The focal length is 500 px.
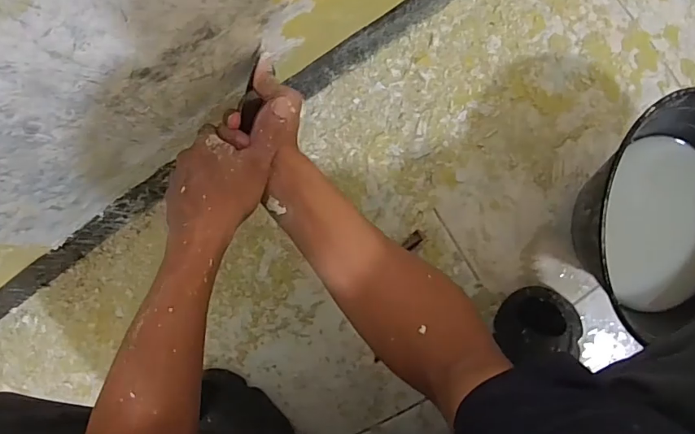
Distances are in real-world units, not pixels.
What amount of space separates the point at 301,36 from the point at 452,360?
33.3cm

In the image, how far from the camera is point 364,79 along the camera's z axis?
0.640m

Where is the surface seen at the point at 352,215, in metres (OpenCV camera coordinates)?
(0.004, -0.002, 0.425)

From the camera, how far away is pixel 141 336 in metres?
0.345

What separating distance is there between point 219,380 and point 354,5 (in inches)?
20.13

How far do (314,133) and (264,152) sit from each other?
241mm

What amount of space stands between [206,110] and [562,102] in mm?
446

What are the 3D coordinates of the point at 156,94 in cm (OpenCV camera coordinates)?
(-17.2, -11.1, 41.9)

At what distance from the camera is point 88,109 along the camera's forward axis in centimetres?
37.5

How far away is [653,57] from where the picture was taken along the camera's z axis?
577mm

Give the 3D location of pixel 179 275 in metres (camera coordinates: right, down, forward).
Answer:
(-0.127, 0.047, 0.366)

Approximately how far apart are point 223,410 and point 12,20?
1.772 feet

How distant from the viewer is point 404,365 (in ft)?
1.361

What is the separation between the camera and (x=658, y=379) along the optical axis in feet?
0.763

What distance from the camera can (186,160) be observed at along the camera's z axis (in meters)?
0.422

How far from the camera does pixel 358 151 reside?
0.643 m

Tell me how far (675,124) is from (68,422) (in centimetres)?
60.3

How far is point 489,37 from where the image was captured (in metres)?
0.614
